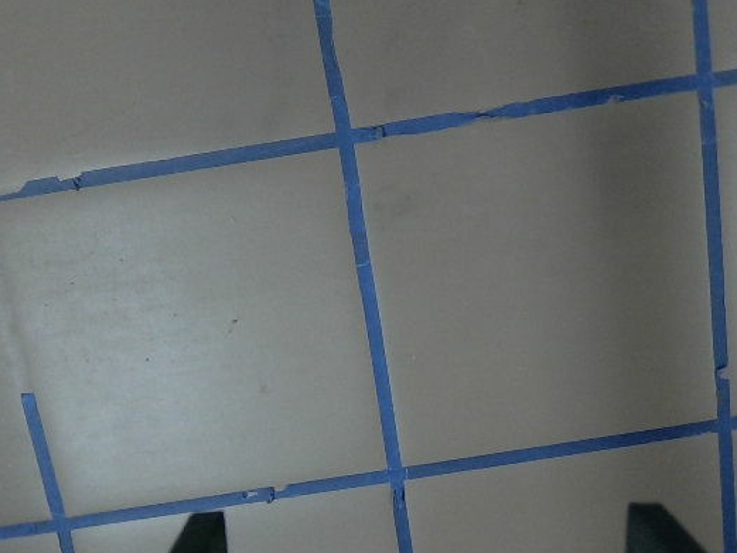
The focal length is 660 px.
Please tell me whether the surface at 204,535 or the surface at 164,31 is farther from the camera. the surface at 164,31
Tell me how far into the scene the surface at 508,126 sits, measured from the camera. approx. 43.2 centimeters
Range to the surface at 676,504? approx. 47.8 centimeters
